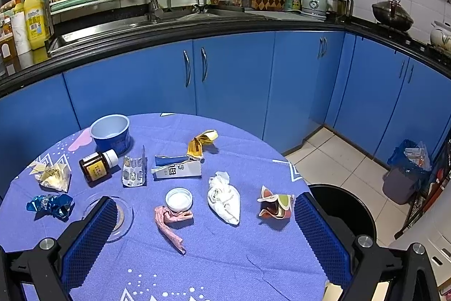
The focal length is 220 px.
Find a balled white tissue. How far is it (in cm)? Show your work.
Location: (224, 203)
Opposite edges: (207, 198), (240, 198)
Span in the image = 240 - 207 = 33 px
Actual span ~ 4.8 cm
Distance = focal length * actual span / span in the image = 220 * 4.8 / 33 = 32.0 cm
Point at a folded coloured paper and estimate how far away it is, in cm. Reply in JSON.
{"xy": [276, 203], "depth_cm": 27.3}
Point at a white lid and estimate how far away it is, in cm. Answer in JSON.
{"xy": [179, 200], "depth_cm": 33.4}
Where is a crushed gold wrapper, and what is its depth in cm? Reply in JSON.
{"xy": [195, 147], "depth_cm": 41.7}
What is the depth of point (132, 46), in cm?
53.0
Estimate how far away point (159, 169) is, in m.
0.362
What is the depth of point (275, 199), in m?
0.267
